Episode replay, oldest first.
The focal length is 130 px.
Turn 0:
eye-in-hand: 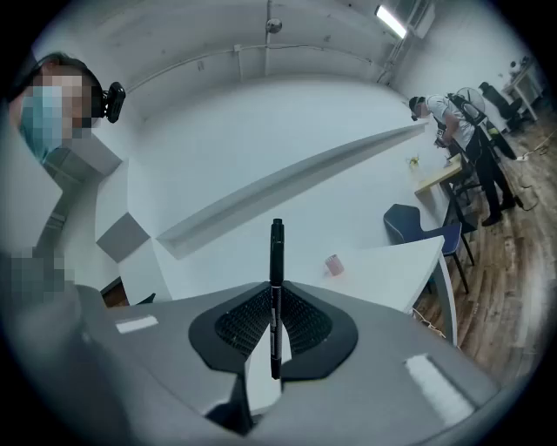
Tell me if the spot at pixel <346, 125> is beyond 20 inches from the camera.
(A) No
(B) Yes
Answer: (B)
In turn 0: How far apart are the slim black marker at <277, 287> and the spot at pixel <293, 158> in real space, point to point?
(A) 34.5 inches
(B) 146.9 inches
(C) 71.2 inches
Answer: (A)
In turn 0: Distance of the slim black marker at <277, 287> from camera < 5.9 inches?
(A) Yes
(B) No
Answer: (A)
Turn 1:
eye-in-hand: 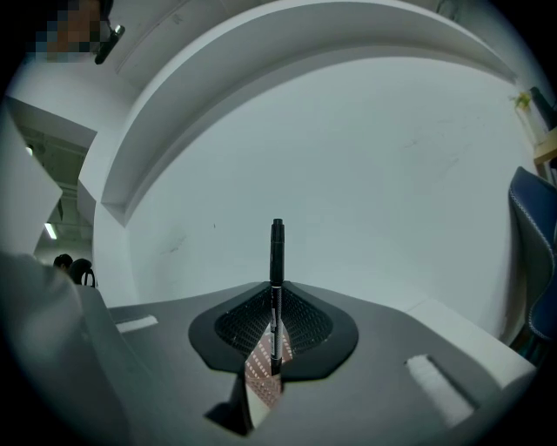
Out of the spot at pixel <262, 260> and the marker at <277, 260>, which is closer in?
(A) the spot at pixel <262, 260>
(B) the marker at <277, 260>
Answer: (B)
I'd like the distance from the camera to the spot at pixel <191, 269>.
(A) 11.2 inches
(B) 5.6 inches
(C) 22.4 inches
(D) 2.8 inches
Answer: (A)
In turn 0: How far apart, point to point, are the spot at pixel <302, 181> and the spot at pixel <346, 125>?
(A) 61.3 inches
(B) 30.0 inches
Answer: (B)
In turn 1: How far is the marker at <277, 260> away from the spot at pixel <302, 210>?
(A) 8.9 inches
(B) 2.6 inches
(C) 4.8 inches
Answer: (C)
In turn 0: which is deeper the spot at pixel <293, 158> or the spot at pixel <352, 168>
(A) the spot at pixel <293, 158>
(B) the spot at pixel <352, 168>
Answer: (B)
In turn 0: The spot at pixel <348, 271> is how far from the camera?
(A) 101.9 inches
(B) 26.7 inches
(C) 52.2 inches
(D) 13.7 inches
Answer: (B)
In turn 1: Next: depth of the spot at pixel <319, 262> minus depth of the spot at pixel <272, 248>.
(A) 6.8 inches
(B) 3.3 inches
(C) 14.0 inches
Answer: (B)
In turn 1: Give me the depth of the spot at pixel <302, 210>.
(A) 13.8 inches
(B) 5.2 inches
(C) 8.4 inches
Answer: (C)
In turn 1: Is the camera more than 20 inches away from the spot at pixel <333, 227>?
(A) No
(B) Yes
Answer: (A)
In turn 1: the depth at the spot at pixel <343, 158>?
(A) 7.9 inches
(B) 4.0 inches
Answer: (A)
